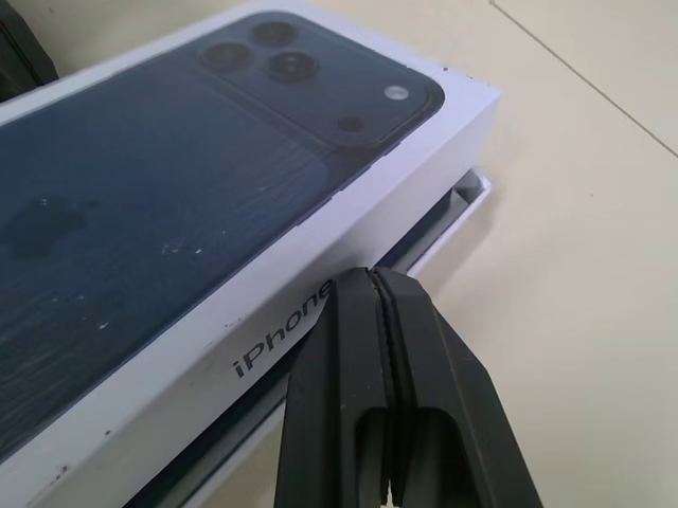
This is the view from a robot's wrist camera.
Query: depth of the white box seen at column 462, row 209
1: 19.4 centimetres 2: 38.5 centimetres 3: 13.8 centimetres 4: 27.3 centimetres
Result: 3
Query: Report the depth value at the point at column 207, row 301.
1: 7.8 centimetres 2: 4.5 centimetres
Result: 1
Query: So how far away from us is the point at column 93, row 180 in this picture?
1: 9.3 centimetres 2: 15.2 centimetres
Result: 1
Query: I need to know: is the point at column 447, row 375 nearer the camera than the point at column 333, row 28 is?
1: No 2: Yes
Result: 2
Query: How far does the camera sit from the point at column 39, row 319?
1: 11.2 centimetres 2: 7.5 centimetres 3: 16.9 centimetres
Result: 2
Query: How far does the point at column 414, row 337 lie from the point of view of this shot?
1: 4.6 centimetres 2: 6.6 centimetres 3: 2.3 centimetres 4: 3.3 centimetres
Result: 2
